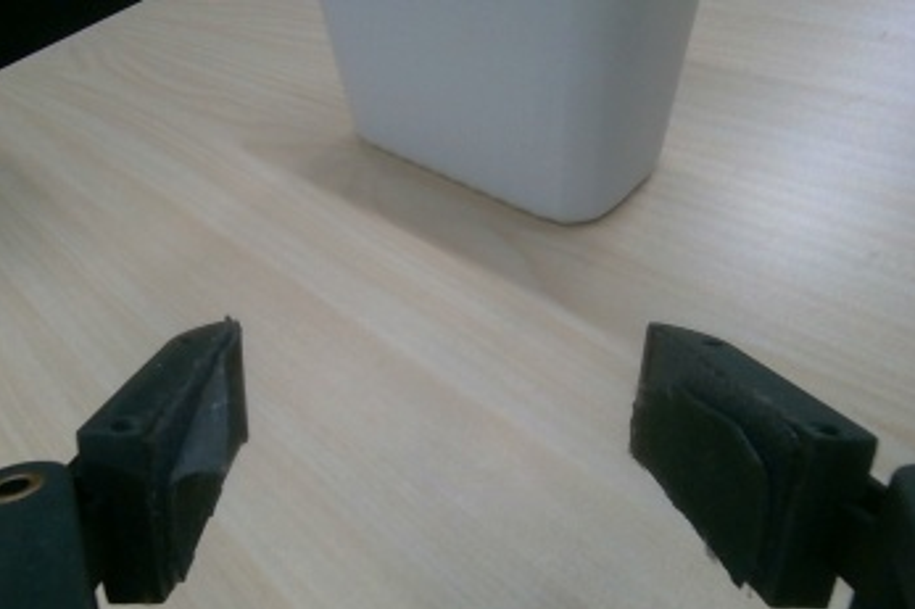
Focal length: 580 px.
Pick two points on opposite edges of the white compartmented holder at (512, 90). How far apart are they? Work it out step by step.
Actual span ≈ 13.6 cm
Edges: (354, 110), (668, 110)
Apparent span = 668 - 354 = 314 px
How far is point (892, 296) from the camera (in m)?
0.187
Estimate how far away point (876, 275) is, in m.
0.193
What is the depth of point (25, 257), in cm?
28.1
